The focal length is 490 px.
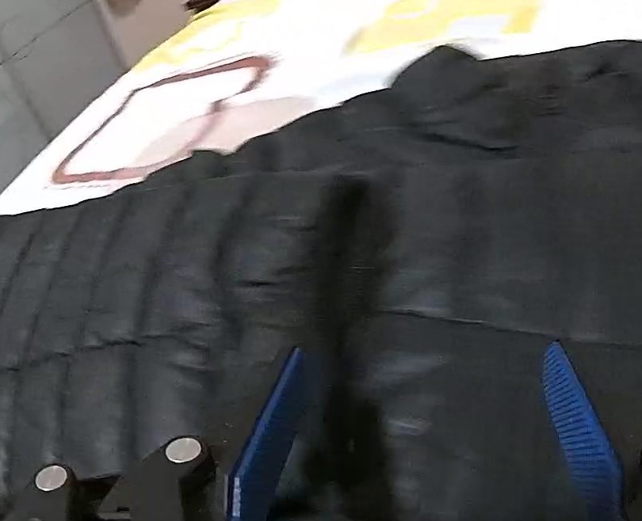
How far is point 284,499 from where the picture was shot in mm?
142

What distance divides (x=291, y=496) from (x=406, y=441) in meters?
0.04

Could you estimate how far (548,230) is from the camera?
0.19 metres

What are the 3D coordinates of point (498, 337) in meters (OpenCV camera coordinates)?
(0.063, 0.028, 0.165)

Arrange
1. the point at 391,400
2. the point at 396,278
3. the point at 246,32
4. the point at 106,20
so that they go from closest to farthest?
the point at 391,400
the point at 396,278
the point at 246,32
the point at 106,20

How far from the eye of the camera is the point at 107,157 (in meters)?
0.46

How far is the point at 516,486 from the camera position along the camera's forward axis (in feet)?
0.42

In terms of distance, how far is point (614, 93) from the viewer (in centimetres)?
22.8

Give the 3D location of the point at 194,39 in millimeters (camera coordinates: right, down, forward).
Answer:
(-205, -325, 670)

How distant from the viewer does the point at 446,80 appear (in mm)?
274

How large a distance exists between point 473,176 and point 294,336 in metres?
0.12

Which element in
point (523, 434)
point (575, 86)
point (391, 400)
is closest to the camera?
point (523, 434)

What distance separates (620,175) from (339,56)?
1.017 ft

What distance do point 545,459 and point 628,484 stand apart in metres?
0.07

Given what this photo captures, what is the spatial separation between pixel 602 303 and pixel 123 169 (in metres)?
0.40

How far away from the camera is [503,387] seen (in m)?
0.15

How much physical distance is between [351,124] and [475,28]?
0.20 metres

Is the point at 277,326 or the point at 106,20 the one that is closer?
the point at 277,326

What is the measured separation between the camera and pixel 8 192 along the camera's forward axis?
50.8 centimetres

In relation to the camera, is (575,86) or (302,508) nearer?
(302,508)

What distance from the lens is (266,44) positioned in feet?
1.74

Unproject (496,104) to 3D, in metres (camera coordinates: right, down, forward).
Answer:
(0.096, -0.088, 0.250)

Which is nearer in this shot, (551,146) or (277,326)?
(277,326)
